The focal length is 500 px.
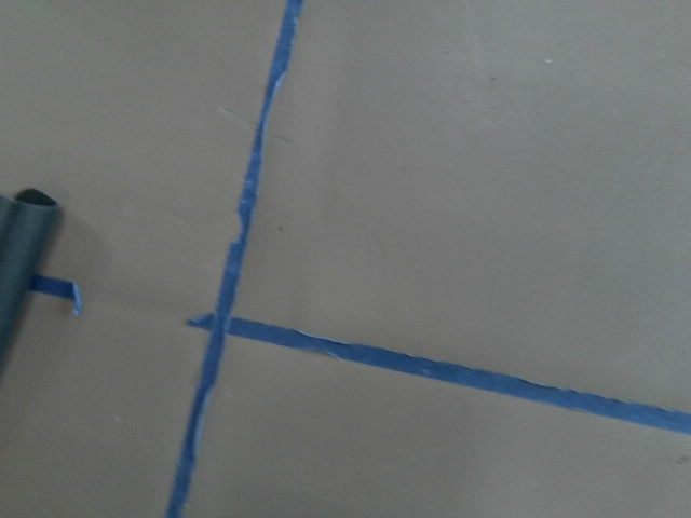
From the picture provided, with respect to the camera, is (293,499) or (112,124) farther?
(112,124)

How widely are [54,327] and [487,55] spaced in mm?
286

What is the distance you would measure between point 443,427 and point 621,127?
0.588 ft

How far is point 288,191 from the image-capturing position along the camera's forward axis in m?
0.276

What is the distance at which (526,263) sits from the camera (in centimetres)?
25.7

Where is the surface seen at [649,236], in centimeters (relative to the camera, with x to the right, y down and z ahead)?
(15.2, -1.0, 25.0)

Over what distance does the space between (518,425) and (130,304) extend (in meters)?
0.219

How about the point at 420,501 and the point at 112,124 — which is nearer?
the point at 420,501

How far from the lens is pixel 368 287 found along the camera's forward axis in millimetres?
267

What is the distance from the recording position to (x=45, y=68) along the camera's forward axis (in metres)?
0.299

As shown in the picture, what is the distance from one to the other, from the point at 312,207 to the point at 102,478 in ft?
0.628

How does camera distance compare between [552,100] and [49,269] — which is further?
[49,269]

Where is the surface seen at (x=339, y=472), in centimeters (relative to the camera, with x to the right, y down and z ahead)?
(-0.4, 11.3, 26.2)

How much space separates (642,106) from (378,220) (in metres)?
0.147

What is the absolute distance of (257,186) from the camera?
0.278m

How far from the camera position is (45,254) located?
0.954 feet

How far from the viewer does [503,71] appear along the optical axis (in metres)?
0.266

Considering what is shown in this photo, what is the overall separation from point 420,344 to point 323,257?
6.9 centimetres

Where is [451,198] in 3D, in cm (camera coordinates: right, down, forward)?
(5.6, -3.1, 26.4)

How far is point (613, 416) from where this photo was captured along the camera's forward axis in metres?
0.246

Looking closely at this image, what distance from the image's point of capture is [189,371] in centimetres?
27.5
